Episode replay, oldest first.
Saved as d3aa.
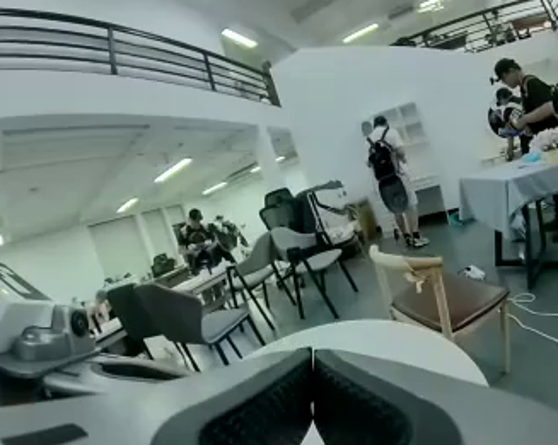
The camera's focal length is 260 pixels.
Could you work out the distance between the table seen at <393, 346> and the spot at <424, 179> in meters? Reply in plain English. Roughly 3.78 m.
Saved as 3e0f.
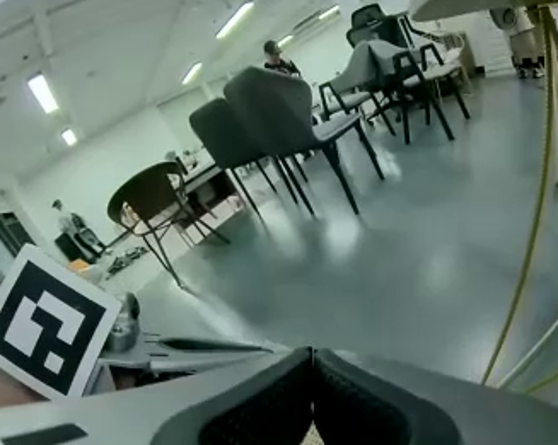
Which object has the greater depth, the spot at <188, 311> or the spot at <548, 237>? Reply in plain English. The spot at <188, 311>, by depth.
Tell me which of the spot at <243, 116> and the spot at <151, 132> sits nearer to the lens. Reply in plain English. I'd say the spot at <243, 116>.
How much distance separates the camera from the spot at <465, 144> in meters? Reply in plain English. Roughly 1.37 m.
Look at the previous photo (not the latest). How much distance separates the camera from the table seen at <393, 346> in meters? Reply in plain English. 0.43 m.
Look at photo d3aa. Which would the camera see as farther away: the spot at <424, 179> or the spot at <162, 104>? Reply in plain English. The spot at <424, 179> is further away.
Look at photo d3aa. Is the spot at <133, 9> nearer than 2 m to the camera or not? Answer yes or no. no
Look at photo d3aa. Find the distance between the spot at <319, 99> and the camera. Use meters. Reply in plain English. It's 4.57 m away.
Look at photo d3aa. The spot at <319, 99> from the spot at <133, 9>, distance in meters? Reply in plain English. I'd say 3.52 m.
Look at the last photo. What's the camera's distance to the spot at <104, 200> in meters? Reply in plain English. It's 5.57 m away.
